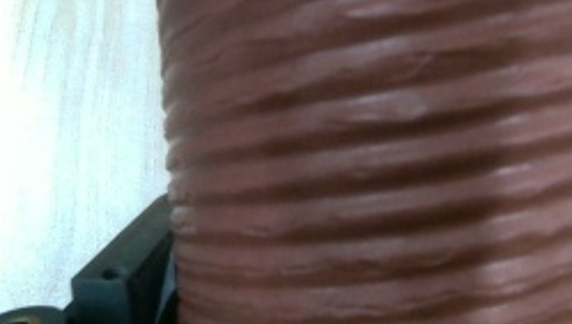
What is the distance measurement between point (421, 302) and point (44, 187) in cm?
17.1

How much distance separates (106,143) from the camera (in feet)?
0.63

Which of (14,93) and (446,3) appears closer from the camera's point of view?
(446,3)

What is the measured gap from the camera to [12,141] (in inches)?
7.63

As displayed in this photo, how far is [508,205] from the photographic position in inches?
1.72

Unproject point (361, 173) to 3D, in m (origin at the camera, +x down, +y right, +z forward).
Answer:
(0.001, 0.007, 0.045)

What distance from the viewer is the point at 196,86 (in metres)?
0.06

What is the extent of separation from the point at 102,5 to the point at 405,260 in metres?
0.20

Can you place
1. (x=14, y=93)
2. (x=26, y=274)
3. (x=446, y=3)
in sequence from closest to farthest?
1. (x=446, y=3)
2. (x=26, y=274)
3. (x=14, y=93)

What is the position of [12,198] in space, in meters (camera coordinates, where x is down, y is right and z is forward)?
(0.013, -0.093, 0.186)

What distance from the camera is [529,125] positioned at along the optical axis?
0.140ft

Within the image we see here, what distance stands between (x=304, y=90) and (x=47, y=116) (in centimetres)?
17.6

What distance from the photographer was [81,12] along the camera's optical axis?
21.4 cm

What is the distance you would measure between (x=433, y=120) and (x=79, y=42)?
0.639 feet

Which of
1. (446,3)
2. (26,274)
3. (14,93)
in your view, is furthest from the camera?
(14,93)

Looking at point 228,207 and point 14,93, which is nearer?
point 228,207

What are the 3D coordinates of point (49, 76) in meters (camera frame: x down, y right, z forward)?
(-0.032, -0.088, 0.203)

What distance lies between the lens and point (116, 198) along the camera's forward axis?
0.18 metres

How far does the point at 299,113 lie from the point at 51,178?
165 millimetres

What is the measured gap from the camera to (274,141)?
4.7 cm

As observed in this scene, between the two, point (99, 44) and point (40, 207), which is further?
point (99, 44)

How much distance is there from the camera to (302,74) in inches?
1.76
